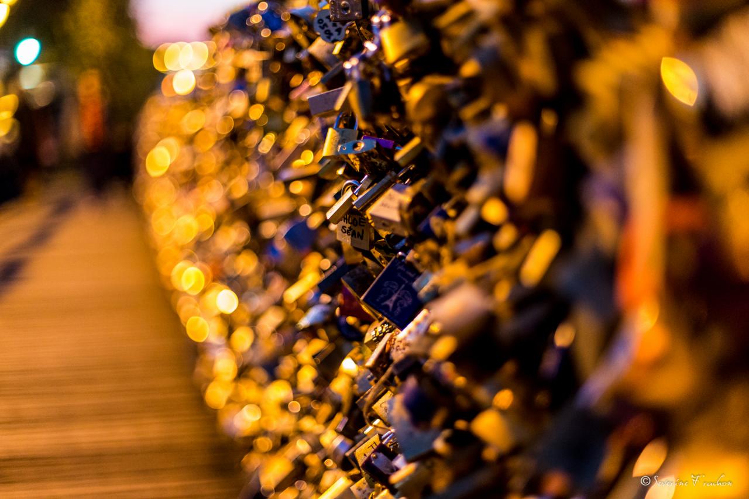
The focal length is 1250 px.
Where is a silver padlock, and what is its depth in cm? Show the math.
Pixel: (347, 199)
Opposite edges: (329, 221), (366, 176)
Span in the image = √((366 − 329)² + (221 − 176)²) = 58 px
Physical span ≈ 5.4 cm
Distance = focal length × physical span / span in the image = 1250 × 5.4 / 58 = 116.4 cm
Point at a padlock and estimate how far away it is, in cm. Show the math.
Pixel: (395, 293)
Opposite edges: (394, 323), (396, 257)
Span in the image = √((396 − 394)² + (323 − 257)²) = 66 px
Physical span ≈ 5.6 cm
Distance = focal length × physical span / span in the image = 1250 × 5.6 / 66 = 106.1 cm
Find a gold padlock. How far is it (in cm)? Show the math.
Pixel: (403, 41)
Opposite edges: (381, 43), (428, 38)
Span in the image = √((428 − 381)² + (43 − 38)²) = 47 px
Physical span ≈ 3.5 cm
Distance = focal length × physical span / span in the image = 1250 × 3.5 / 47 = 93.1 cm
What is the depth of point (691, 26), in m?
0.72
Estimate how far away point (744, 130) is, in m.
0.71
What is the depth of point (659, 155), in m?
0.72
